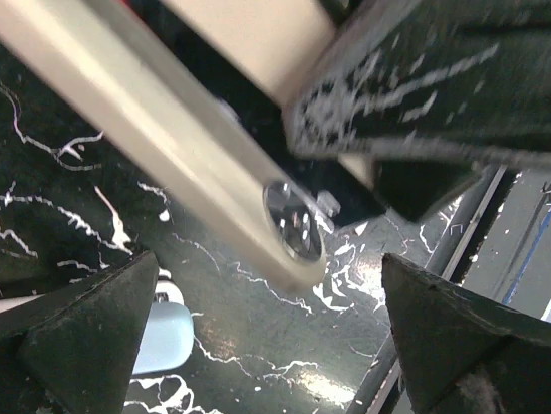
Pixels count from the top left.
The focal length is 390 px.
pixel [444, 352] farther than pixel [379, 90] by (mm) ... 25
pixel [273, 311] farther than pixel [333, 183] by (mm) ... 157
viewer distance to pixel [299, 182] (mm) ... 104
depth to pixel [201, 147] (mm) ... 93
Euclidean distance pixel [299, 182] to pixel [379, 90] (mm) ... 39
